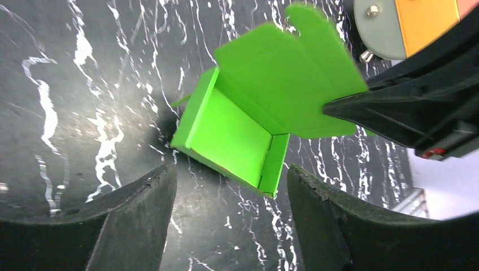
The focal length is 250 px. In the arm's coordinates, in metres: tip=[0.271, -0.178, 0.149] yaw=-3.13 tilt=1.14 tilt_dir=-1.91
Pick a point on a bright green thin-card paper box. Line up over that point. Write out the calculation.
Bright green thin-card paper box: at (283, 73)
Where the gripper would land: (154, 169)
Gap right in the picture ≈ 0.059 m
Gap up in the picture ≈ 0.078 m
Picture right, in the arm's axes = (cos(yaw), sin(yaw)) = (cos(-3.13), sin(-3.13)) = (-1.000, -0.012)
Picture up, in the arm's axes = (-sin(yaw), cos(yaw)) = (0.012, -1.000)
Move = gap right · picture right + gap up · picture up = 0.059 · (-1.000, -0.012) + 0.078 · (0.012, -1.000) = (-0.058, -0.079) m
New position = tip + move = (0.271, -0.178) + (-0.058, -0.079) = (0.213, -0.257) m
Distance to move = √((-0.058)² + (-0.079)²) = 0.098 m
Already lined up (within 0.02 m)? 0.098 ≥ 0.02, so no
